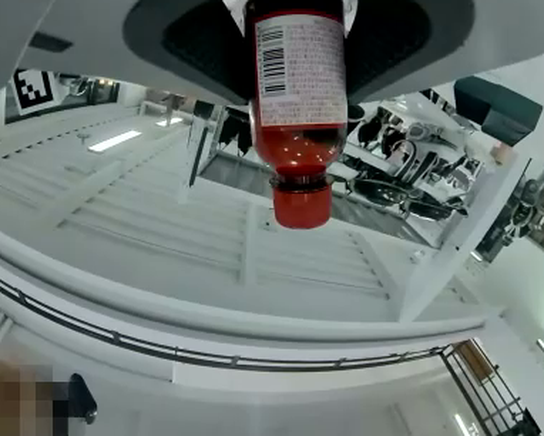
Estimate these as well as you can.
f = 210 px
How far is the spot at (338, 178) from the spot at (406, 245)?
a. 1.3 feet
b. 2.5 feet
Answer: b.
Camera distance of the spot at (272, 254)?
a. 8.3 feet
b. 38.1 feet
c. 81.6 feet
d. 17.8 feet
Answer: a.
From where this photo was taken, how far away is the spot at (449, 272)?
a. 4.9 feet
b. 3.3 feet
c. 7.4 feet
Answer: a.
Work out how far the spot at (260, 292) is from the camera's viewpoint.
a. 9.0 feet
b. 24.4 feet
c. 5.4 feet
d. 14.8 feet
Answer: c.
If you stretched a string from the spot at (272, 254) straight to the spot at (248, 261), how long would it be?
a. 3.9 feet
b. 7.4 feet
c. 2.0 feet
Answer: c.
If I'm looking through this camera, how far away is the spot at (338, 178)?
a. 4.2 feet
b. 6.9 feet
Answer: a.
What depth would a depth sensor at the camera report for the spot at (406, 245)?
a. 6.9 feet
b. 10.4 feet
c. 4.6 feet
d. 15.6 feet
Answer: c.
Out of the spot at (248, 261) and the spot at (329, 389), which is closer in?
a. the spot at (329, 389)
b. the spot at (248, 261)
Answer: b.
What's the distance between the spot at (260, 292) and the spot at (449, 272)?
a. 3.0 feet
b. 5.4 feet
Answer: b.
